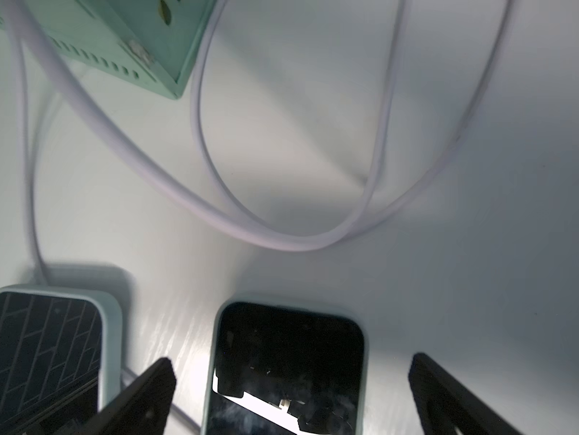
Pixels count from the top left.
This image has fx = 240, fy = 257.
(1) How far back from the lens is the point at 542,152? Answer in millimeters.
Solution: 123 mm from the camera.
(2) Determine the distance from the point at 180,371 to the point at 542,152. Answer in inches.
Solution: Close to 8.4 in.
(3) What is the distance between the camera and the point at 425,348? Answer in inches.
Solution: 4.7 in from the camera.
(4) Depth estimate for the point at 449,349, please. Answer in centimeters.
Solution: Approximately 11.8 cm.
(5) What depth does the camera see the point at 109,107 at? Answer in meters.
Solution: It's roughly 0.146 m from the lens.
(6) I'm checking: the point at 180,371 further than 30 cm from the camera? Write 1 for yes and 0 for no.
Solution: 0
